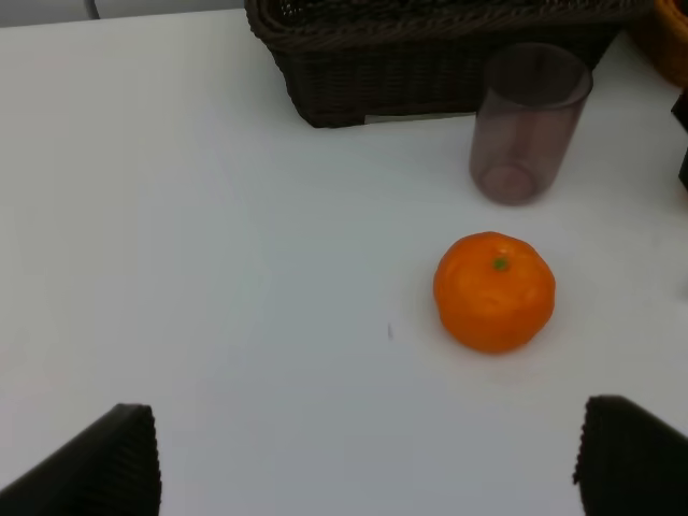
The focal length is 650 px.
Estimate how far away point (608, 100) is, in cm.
56.5
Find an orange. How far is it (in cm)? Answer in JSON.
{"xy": [495, 291], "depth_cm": 39.2}
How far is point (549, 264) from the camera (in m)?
0.47
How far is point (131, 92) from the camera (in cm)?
57.8
